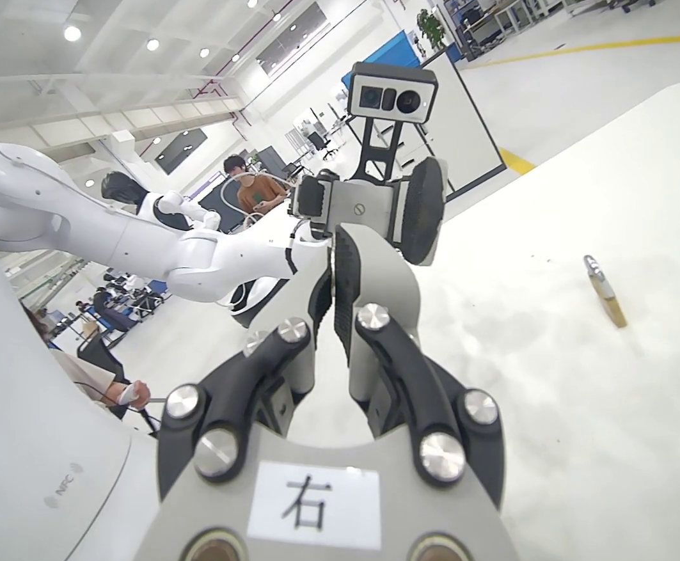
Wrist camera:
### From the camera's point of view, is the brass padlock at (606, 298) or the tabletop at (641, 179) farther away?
the tabletop

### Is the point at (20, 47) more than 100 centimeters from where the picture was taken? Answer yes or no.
yes

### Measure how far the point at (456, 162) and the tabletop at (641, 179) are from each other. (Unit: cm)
178.2 centimeters

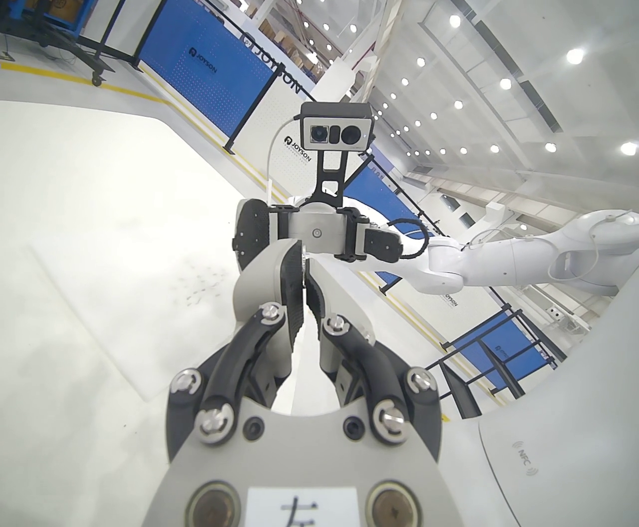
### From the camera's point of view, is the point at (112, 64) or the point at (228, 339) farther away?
the point at (112, 64)

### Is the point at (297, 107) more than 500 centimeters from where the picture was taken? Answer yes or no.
no

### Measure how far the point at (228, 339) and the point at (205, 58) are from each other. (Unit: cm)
364.0 centimeters

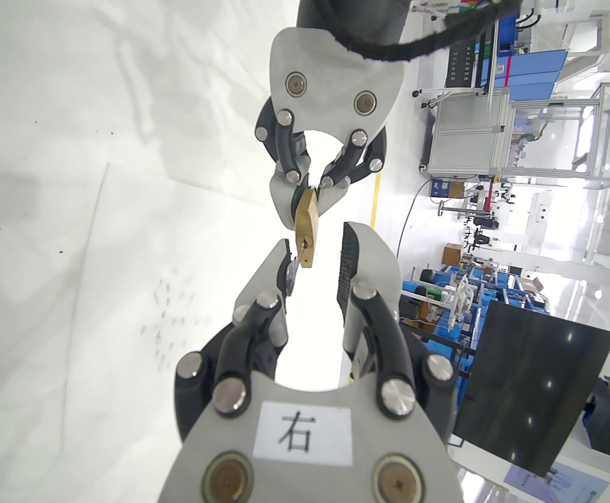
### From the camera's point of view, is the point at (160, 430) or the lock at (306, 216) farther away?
the point at (160, 430)

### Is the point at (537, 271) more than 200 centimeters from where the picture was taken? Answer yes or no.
yes

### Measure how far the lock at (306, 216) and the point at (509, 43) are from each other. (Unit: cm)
321.7 centimeters

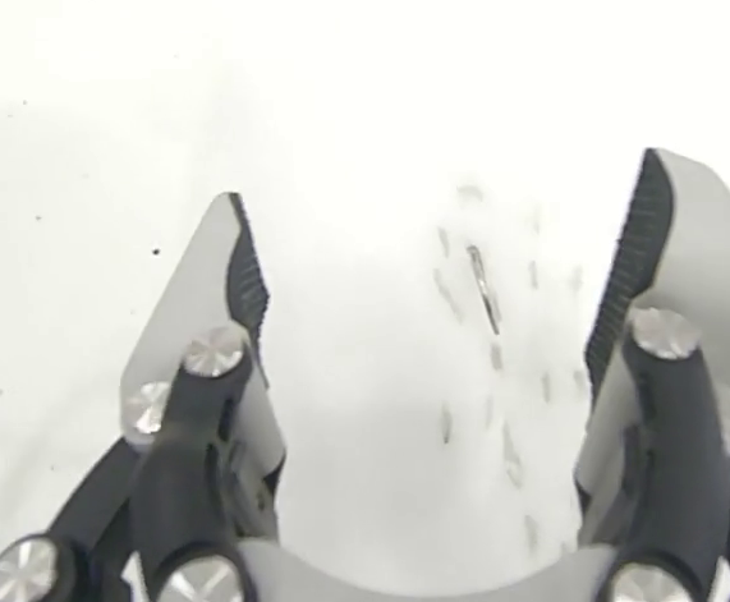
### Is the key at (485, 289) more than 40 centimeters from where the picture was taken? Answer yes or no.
no

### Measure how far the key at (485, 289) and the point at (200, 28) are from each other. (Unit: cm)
13.5 centimeters

